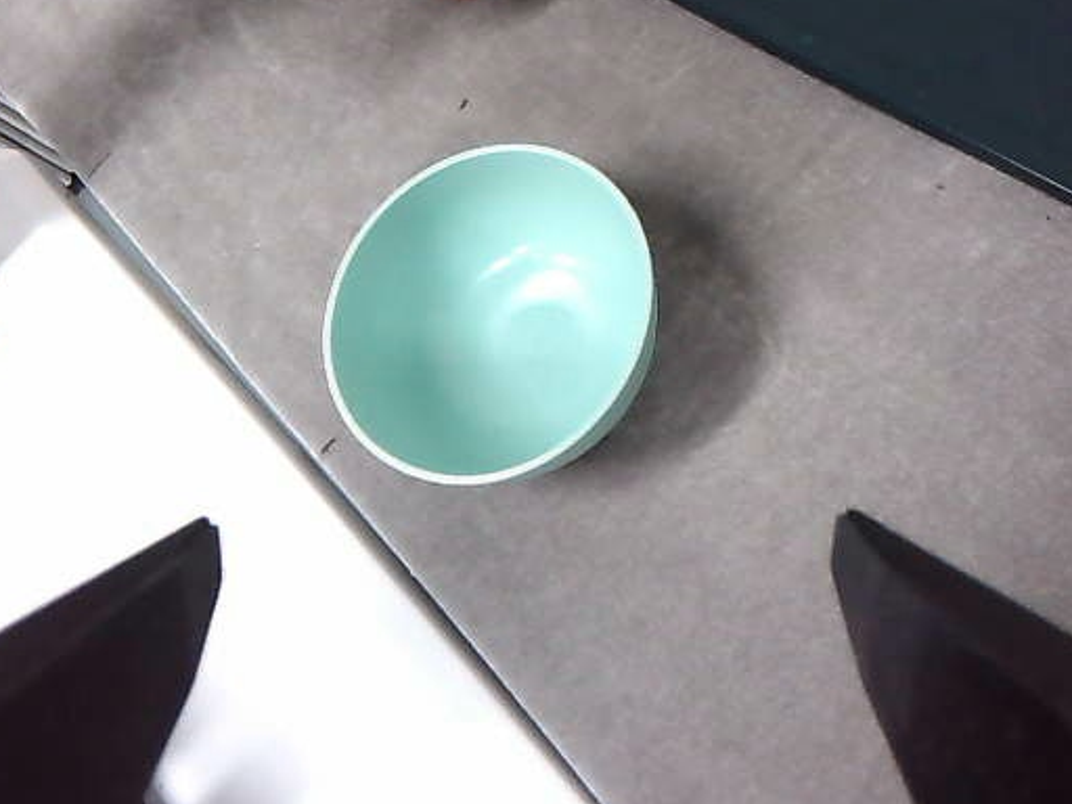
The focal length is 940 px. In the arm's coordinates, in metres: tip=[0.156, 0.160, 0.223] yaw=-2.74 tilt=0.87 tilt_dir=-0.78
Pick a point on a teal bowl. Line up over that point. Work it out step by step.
Teal bowl: pixel (493, 313)
Where the gripper would land: (795, 660)
Error right in the picture ≈ -0.099 m
Error up in the picture ≈ 0.129 m
Picture right, in the arm's axes = (cos(yaw), sin(yaw)) = (cos(-2.74), sin(-2.74)) = (-0.920, -0.391)
Picture up, in the arm's axes = (-sin(yaw), cos(yaw)) = (0.391, -0.920)
Move = error right × picture right + error up × picture up = -0.099 × (-0.920, -0.391) + 0.129 × (0.391, -0.920) = (0.142, -0.080) m
Goal = tip + move = (0.156, 0.160) + (0.142, -0.080) = (0.298, 0.080) m
Length of the move = √(0.142² + (-0.080)²) = 0.163 m
Lined up already (within 0.02 m)? 0.163 ≥ 0.02, so no
